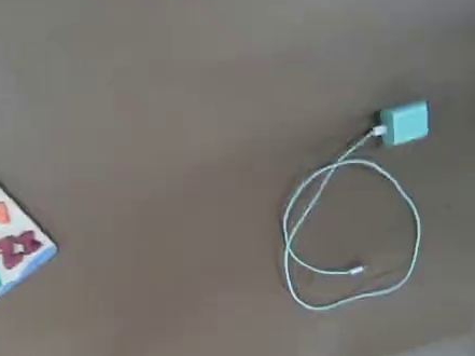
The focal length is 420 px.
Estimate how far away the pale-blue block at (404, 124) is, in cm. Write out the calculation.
Real size ≈ 4.7 cm
Opposite edges: (387, 128), (428, 119)
Apparent size = sqrt((428 - 387)^2 + (128 - 119)^2) = 42 px
Depth = focal length * real size / apparent size = 420 * 4.7 / 42 = 47.0 cm
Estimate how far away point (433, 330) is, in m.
0.63
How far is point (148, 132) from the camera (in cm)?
47.7
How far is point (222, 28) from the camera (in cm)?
44.7
